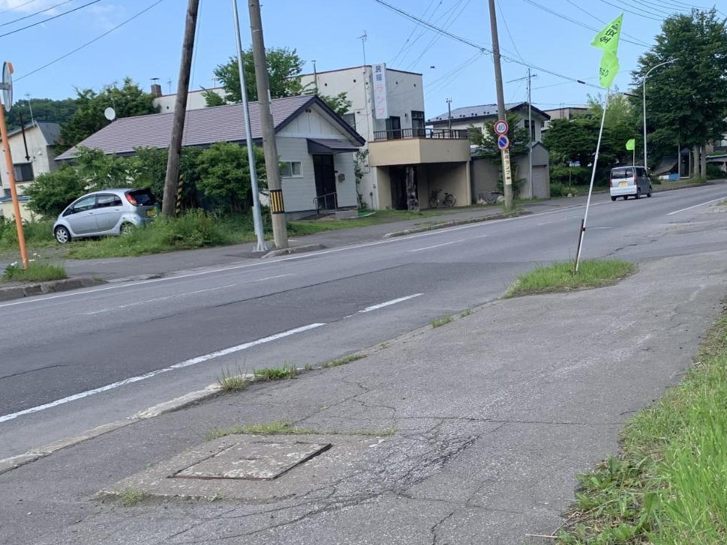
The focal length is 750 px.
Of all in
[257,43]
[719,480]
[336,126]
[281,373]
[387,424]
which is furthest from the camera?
[336,126]

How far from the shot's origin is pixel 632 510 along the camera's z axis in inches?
120

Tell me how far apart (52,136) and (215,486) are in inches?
1843

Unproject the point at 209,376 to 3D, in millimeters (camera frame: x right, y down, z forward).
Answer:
(-1476, 1002, 7210)

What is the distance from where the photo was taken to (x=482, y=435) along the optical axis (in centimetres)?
444

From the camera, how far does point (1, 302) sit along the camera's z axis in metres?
14.5

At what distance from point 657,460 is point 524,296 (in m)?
6.14

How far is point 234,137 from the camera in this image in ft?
101

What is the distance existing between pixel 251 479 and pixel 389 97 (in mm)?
40553

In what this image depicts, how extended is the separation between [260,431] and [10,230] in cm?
2374

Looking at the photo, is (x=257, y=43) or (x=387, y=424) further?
(x=257, y=43)

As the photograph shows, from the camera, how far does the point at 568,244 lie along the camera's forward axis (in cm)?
1726

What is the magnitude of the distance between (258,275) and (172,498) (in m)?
11.3

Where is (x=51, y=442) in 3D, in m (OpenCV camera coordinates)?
(-2.30, 1.25, 5.55)

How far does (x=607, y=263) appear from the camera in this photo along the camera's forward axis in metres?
11.0

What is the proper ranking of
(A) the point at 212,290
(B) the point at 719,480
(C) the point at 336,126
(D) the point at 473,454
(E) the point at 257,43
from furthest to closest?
(C) the point at 336,126, (E) the point at 257,43, (A) the point at 212,290, (D) the point at 473,454, (B) the point at 719,480

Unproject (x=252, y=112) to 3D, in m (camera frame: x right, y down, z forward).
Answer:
(-4.83, -6.99, 33.00)

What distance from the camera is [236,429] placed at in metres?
5.17

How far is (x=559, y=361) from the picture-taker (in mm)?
6002

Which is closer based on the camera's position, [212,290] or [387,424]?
[387,424]

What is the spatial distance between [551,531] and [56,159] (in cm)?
3472

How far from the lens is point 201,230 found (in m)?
23.6

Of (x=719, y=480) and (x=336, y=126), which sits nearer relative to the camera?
(x=719, y=480)
